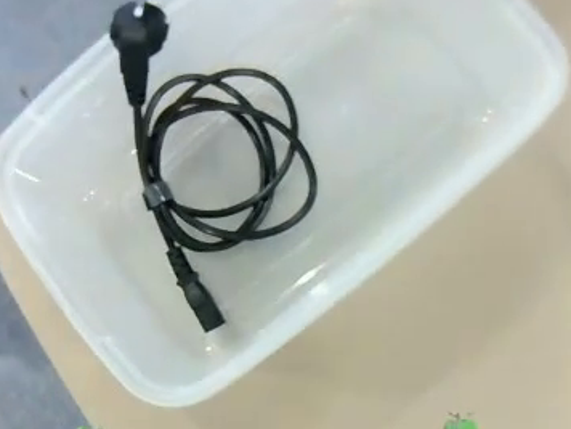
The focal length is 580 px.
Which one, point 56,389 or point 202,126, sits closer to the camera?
point 202,126

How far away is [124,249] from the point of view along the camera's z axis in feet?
1.38

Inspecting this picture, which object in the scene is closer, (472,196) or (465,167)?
(465,167)

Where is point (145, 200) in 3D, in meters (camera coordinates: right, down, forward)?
(-0.095, -0.011, 0.390)

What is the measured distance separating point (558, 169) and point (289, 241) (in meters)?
0.22

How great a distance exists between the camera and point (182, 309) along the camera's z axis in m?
0.42

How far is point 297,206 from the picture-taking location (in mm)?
426

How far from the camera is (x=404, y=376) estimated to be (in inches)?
15.90

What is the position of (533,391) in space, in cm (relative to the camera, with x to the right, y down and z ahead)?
(18.7, 12.7, 39.4)

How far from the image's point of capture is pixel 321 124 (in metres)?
0.44

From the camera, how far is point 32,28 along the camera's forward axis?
1.50 metres

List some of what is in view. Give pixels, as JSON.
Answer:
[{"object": "clear plastic bin", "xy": [483, 13]}]

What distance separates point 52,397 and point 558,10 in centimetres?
132.9

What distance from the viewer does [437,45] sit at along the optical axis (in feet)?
1.42

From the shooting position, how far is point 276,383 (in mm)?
411

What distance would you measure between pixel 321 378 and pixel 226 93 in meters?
0.22

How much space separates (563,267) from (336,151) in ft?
0.64
